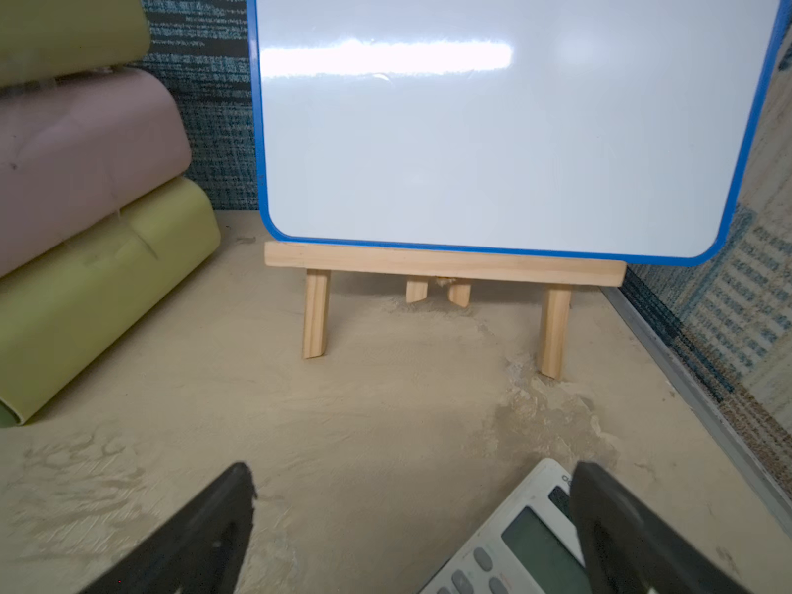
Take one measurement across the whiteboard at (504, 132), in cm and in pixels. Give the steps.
Actual span ≈ 29.9 cm
Opposite edges: (255, 132), (753, 132)
Apparent span = 753 - 255 = 498 px
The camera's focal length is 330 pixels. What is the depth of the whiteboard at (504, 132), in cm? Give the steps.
Depth = focal length × actual span / apparent span = 330 × 29.9 / 498 = 19.8 cm
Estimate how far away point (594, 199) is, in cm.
21.1
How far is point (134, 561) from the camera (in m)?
0.062
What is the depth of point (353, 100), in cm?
19.9
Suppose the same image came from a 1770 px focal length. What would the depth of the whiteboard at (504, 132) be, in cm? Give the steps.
Depth = focal length × actual span / apparent span = 1770 × 29.9 / 498 = 106.3 cm
